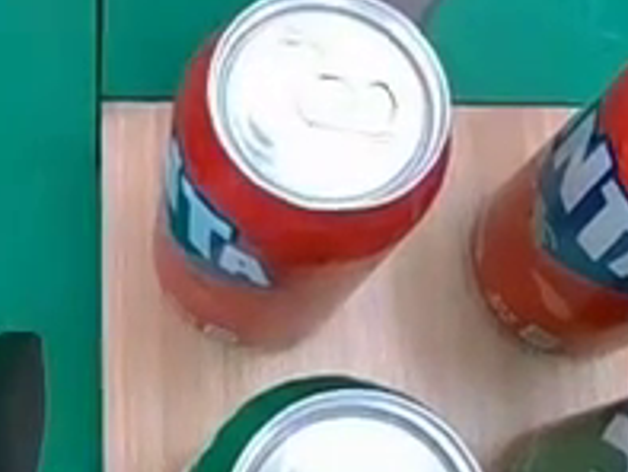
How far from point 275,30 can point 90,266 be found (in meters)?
0.170

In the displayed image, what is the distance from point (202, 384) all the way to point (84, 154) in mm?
111

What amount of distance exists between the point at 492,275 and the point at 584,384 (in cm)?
5.0

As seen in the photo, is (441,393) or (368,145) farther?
(441,393)

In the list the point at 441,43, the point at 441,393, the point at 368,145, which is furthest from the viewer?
the point at 441,43

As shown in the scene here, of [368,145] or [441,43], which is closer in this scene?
[368,145]

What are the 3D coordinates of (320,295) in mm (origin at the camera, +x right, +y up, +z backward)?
(1, -15, -262)

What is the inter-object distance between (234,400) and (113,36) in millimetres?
160

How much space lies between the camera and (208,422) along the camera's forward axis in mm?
319

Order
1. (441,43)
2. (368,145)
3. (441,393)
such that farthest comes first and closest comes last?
(441,43) > (441,393) > (368,145)

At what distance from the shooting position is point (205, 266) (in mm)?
263

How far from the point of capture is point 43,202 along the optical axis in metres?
0.374

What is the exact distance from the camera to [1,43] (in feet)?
1.280

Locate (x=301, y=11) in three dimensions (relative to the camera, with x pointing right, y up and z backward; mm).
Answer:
(-3, 51, -231)

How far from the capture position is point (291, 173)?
0.218 m

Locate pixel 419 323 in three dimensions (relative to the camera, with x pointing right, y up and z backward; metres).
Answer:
(0.033, -0.028, -0.341)

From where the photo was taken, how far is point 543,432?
322mm

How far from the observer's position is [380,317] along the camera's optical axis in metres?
0.340

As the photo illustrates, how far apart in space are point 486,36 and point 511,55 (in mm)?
13

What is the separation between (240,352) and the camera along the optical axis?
12.88 inches

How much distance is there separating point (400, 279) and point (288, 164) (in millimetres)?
133

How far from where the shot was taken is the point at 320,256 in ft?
0.756
